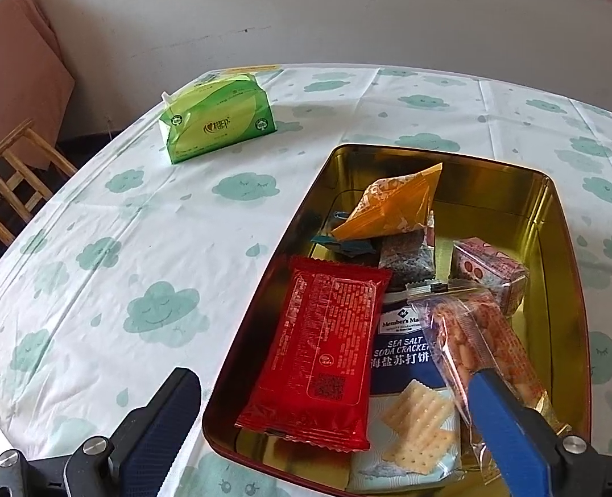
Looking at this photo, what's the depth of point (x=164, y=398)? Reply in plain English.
Point (x=164, y=398) is at a depth of 86 mm.
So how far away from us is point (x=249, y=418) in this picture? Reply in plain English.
From the lens, point (x=249, y=418) is about 147 mm away.
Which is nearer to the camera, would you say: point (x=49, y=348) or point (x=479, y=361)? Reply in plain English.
Between point (x=479, y=361) and point (x=49, y=348), the nearer to the camera turns out to be point (x=479, y=361).
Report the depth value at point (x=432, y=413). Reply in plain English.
Point (x=432, y=413) sits 143 mm from the camera.
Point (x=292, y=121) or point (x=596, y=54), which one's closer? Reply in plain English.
In the depth comparison of point (x=596, y=54) and point (x=292, y=121), the closer one is point (x=292, y=121).
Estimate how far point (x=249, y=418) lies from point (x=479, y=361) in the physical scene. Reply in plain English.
Point (x=479, y=361) and point (x=249, y=418) are 108 mm apart.
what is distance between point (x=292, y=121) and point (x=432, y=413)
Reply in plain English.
The distance from point (x=292, y=121) to point (x=432, y=413) is 379 mm.
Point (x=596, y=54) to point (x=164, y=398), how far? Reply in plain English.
The estimated distance from point (x=164, y=398) to point (x=596, y=54) is 1366 mm.
